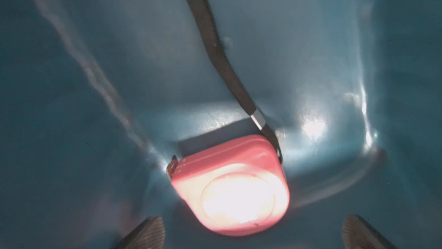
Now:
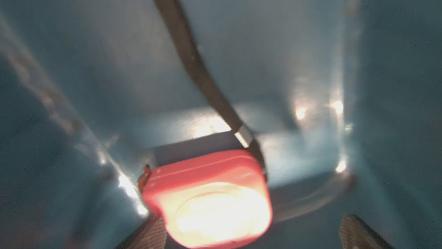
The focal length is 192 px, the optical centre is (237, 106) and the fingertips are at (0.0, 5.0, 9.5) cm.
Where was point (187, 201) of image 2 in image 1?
[210, 183]
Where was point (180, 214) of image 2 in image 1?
[205, 197]
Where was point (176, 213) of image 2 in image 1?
[201, 196]
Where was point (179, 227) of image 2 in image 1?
[205, 210]
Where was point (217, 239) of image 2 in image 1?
[241, 221]
